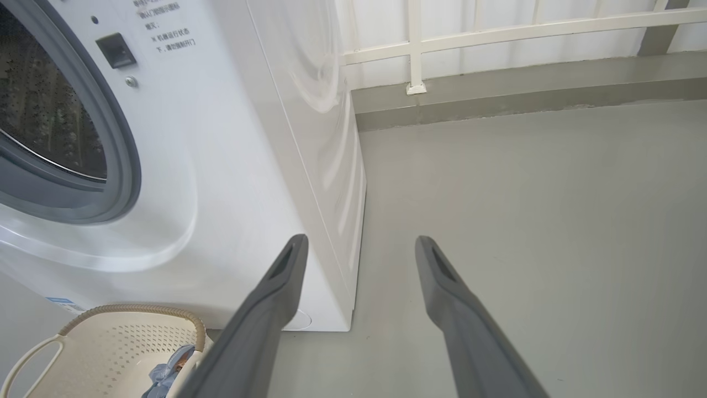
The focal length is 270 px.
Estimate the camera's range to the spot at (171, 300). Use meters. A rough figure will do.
Estimated at 0.41 m.
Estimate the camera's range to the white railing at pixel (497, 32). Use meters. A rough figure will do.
Estimated at 0.82 m.
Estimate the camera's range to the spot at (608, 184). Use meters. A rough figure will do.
Estimated at 0.57 m.
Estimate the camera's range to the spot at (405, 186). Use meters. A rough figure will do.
Estimated at 0.70 m.
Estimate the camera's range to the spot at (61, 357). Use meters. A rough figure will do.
Estimated at 0.39 m.
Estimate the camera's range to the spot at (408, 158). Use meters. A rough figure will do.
Estimated at 0.79 m.
